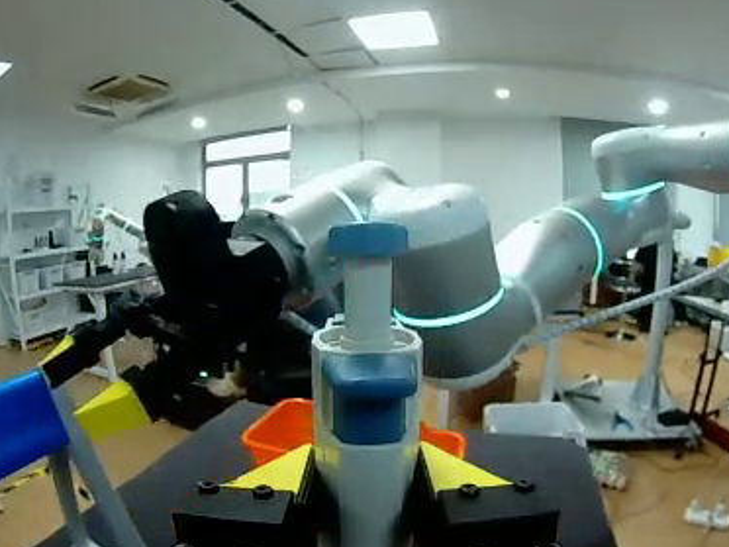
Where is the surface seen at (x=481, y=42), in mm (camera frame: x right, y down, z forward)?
(971, -1949, 3010)

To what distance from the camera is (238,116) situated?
4908 mm

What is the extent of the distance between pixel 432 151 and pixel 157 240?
17.030 ft

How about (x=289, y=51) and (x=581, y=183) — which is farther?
(x=581, y=183)

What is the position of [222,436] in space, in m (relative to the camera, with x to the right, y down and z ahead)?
(-0.257, 0.292, 0.680)

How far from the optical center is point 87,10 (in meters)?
1.83

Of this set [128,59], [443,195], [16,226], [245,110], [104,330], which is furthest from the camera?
[245,110]

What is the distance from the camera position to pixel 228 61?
328.2 cm

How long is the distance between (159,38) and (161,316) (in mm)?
3218

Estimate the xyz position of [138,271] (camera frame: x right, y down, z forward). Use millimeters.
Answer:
(-1982, -35, 3271)

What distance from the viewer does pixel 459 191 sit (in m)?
0.32

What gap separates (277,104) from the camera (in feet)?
14.97

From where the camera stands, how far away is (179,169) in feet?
19.70

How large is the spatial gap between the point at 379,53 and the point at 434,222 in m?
3.61

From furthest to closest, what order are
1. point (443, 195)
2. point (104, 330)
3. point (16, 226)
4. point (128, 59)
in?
point (16, 226), point (128, 59), point (443, 195), point (104, 330)

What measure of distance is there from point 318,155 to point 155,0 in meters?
3.73

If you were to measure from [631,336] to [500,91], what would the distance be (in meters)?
2.96

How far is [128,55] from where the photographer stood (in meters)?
2.68

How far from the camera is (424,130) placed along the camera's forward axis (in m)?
5.10

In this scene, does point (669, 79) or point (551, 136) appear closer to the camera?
point (669, 79)

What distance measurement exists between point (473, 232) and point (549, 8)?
2914 mm

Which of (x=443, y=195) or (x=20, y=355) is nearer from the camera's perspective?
(x=443, y=195)

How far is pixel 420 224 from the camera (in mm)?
311
